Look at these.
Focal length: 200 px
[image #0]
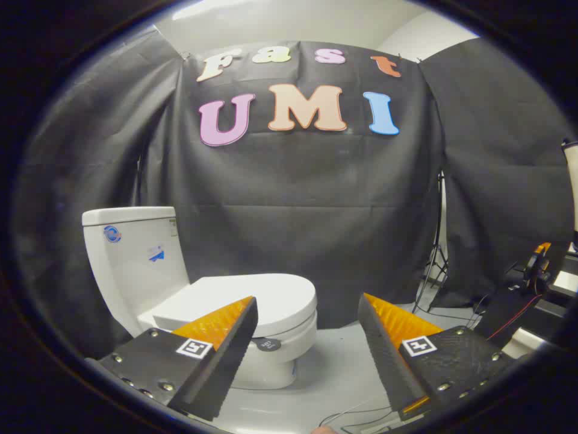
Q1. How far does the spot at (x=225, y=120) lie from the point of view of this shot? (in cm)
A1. 88

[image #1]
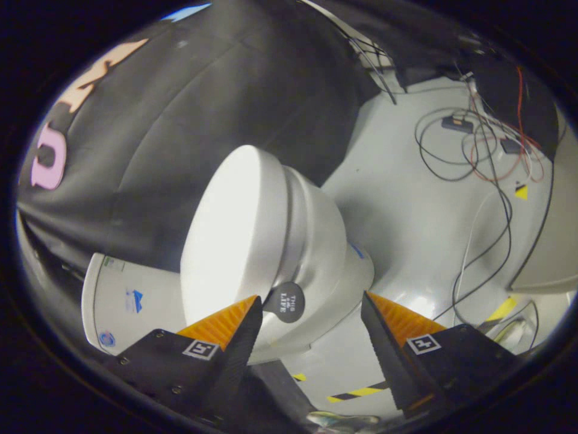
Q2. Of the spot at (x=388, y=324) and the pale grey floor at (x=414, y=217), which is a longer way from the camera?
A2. pale grey floor at (x=414, y=217)

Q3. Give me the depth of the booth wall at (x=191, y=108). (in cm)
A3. 48

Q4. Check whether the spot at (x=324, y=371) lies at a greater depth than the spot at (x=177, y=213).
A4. no

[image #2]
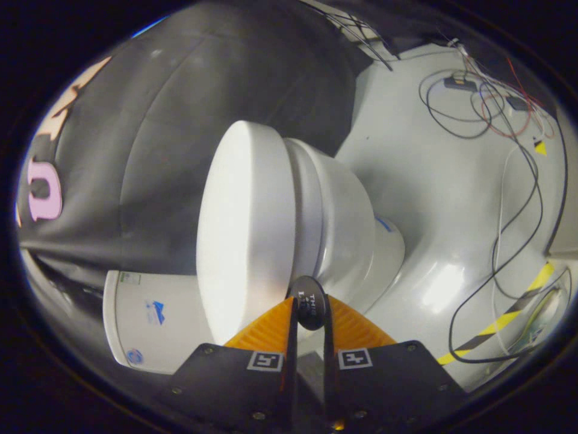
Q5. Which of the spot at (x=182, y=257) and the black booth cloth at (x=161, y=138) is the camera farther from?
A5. spot at (x=182, y=257)

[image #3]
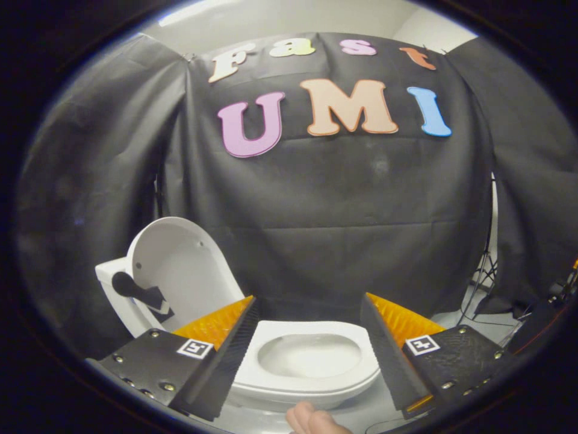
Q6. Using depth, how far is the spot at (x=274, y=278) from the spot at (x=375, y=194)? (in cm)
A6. 57

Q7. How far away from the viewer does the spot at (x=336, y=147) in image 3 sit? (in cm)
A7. 72

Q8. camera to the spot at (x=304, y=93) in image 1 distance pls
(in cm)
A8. 58

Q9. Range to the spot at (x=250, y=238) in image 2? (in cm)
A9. 12

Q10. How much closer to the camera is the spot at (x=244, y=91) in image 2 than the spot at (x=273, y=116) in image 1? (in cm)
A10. 11

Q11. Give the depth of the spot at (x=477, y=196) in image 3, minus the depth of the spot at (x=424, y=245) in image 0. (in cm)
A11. -29

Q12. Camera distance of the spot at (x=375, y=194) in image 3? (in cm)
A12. 71

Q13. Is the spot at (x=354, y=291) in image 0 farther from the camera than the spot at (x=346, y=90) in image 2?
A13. yes

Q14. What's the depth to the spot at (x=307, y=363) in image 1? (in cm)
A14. 48

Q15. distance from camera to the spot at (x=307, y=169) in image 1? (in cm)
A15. 79

